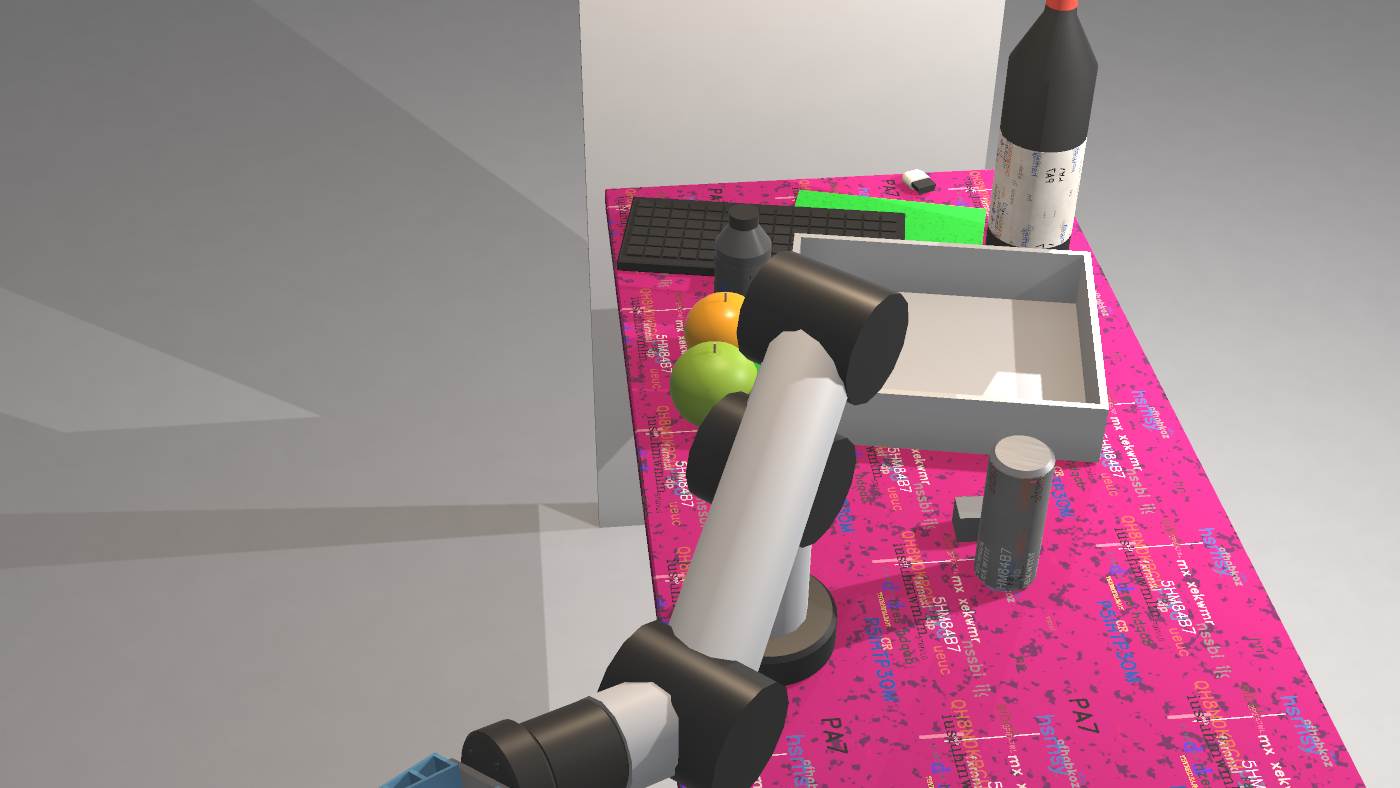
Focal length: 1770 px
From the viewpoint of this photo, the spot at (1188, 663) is 1.44 m away.
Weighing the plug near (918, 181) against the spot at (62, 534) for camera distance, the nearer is the plug near (918, 181).
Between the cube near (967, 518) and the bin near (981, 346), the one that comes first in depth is the cube.
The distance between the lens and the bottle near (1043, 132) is 1.76 m.
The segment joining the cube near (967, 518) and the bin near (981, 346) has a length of 0.28 m.
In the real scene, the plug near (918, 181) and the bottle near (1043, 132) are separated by 0.26 m, point to point.
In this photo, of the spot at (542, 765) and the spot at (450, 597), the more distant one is the spot at (450, 597).
